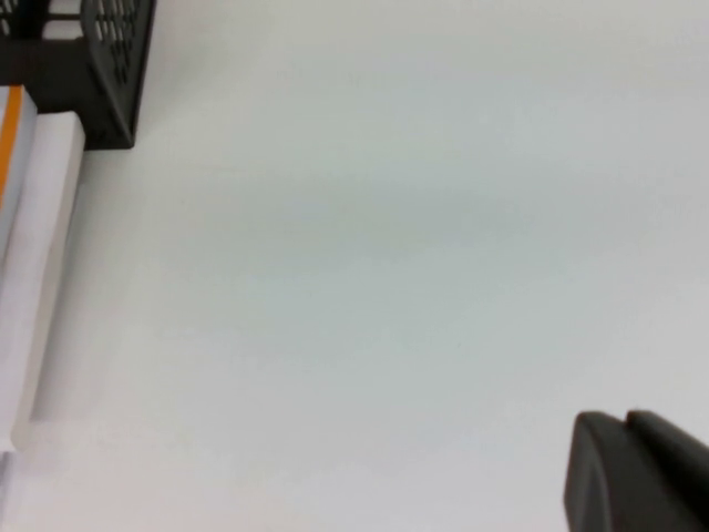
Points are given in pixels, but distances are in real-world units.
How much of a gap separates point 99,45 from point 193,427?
0.706ft

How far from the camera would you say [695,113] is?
47.0 cm

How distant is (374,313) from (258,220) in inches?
3.73

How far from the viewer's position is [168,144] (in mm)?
440

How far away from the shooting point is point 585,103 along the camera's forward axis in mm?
469

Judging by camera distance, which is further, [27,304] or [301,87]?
[301,87]

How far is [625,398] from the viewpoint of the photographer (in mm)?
382

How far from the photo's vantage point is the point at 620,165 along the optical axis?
44.9 centimetres

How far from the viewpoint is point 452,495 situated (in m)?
0.355

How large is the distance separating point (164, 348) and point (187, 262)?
5.5cm

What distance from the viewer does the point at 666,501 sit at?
85 millimetres

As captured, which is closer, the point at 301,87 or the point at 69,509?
the point at 69,509

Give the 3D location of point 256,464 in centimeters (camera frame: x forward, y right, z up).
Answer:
(35.7, -5.1, -9.8)

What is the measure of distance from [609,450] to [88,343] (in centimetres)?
33.8

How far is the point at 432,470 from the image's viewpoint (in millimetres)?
360

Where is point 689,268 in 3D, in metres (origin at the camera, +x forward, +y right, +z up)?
(0.419, 0.208, 0.007)

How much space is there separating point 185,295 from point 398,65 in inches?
8.73

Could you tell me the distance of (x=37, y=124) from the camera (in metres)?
0.393

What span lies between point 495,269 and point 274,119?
178 mm

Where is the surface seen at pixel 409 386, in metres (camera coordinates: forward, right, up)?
(0.379, 0.032, -0.060)
